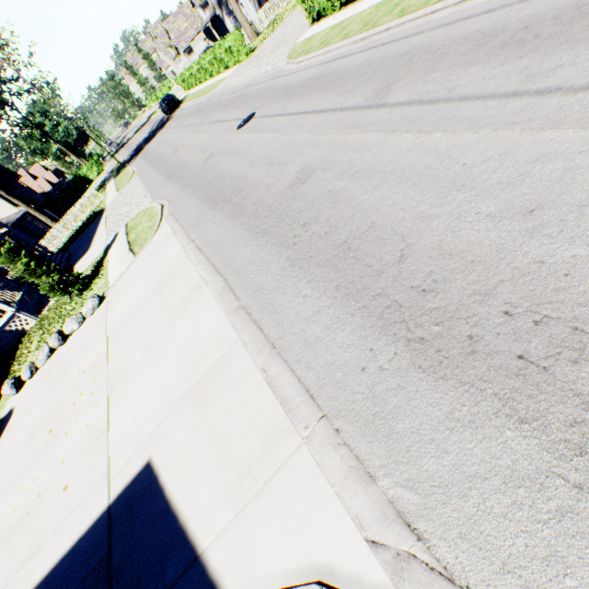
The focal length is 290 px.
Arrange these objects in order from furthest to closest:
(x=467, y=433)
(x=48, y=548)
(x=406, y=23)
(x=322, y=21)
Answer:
(x=322, y=21)
(x=406, y=23)
(x=48, y=548)
(x=467, y=433)

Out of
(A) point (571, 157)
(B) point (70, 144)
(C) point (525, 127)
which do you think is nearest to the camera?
(A) point (571, 157)

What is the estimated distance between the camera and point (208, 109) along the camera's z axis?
816 inches

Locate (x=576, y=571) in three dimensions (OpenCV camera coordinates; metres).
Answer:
(1.74, 1.72, 1.82)

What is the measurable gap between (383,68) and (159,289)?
324 inches

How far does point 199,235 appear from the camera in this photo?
8516 millimetres

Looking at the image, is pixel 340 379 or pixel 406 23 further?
pixel 406 23

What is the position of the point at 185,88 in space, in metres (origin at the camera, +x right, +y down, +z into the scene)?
(-14.42, -27.20, 38.94)

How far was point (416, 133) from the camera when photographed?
5246 mm

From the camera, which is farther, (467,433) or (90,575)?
(90,575)

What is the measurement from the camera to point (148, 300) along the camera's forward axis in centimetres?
791

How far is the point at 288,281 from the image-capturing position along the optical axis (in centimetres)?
501

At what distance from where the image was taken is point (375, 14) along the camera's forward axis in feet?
33.4

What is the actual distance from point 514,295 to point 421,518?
2178mm

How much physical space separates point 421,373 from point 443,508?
43.8 inches

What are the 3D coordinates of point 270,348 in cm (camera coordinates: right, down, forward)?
(-36, 80, 438)

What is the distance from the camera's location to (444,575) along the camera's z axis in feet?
6.98

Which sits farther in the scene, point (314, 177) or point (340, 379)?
point (314, 177)

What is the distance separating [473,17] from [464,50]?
52.6 inches

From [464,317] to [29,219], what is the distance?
163 ft

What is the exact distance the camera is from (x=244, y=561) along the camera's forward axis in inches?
115

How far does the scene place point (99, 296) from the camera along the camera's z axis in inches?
403

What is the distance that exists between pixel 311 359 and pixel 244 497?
1720 millimetres
